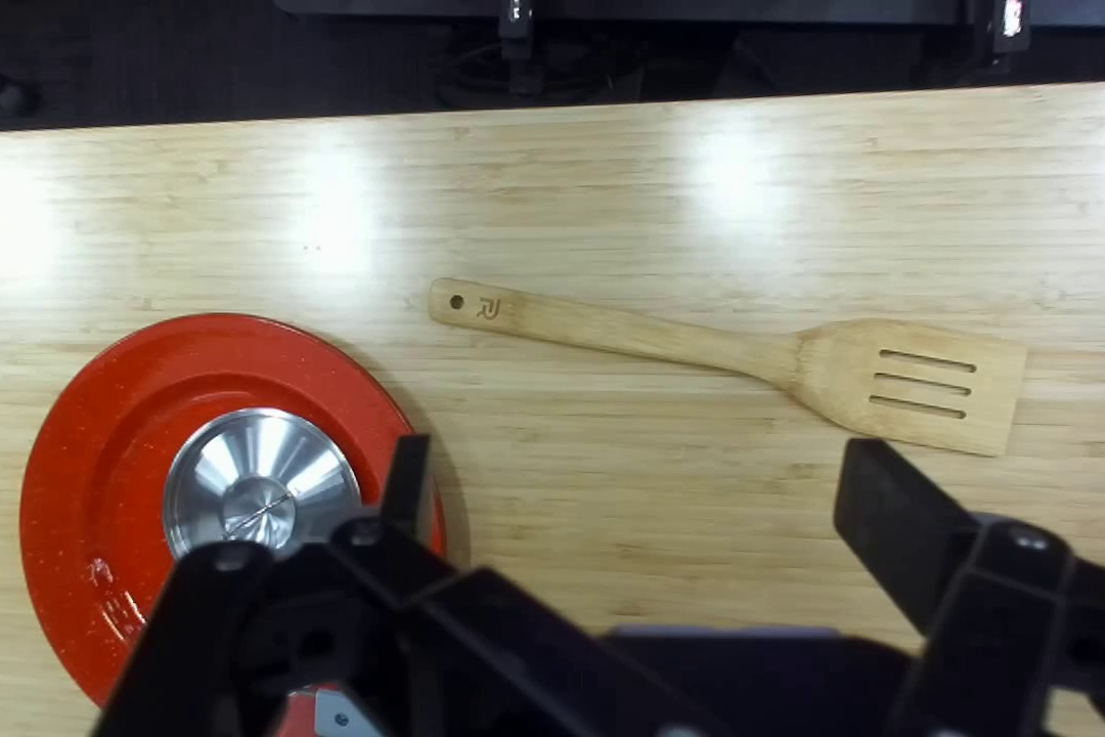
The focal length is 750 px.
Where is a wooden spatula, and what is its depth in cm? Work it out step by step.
Location: (634, 333)
Edge pixels: (427, 298), (1017, 401)
Apparent size = √((1017 − 427)² + (401 − 298)²) = 599 px
Real size ≈ 30.8 cm
Depth = focal length × real size / apparent size = 750 × 30.8 / 599 = 38.6 cm
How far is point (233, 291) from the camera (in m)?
0.44
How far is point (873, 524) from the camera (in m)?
0.14
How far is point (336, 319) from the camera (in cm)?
43.5
